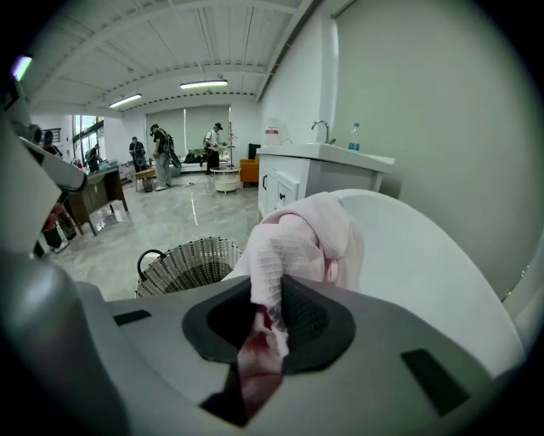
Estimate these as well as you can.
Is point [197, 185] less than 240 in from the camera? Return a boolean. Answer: true
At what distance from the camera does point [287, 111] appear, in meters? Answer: I'd say 1.588 m.
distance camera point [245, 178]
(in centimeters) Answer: Close to 261.1 cm.
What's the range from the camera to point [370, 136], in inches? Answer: The camera is 26.8 in from point [370, 136].
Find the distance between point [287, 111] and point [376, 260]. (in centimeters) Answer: It comes to 210.0 cm.
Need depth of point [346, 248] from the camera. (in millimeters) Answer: Its depth is about 156 mm.
